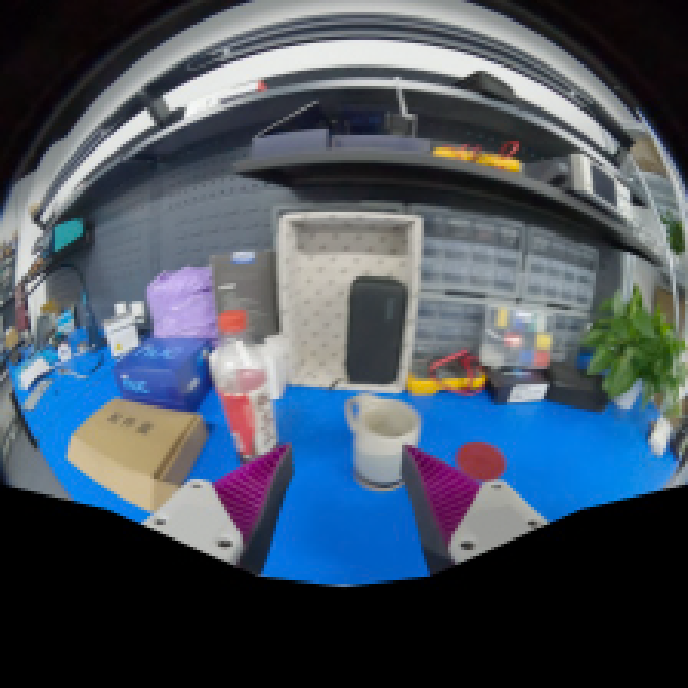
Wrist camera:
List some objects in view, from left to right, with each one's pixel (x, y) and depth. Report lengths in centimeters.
blue box: [167, 373], 40.0 cm
purple plastic bag: [182, 302], 53.2 cm
plastic drink bottle: [238, 370], 26.6 cm
black box: [247, 284], 52.8 cm
beige fabric storage bin: [317, 253], 52.7 cm
black case: [376, 330], 50.0 cm
white mug: [382, 428], 35.4 cm
yellow multimeter: [422, 382], 52.1 cm
red round coaster: [483, 462], 34.9 cm
black box: [505, 385], 47.3 cm

